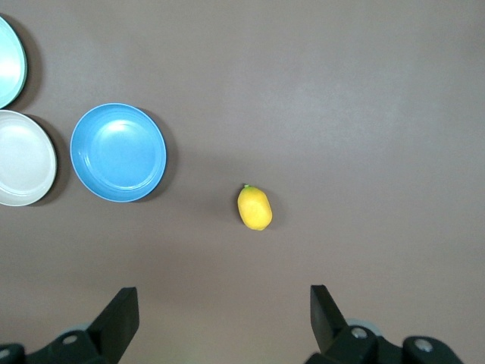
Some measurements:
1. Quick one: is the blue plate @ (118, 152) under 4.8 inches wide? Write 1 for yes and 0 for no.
0
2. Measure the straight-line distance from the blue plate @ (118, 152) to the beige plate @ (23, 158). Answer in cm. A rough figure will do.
21 centimetres or so.
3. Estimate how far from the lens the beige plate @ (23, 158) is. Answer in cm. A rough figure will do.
Roughly 61 centimetres from the viewpoint.
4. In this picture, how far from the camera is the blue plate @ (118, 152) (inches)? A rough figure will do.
Somewhere near 24 inches.
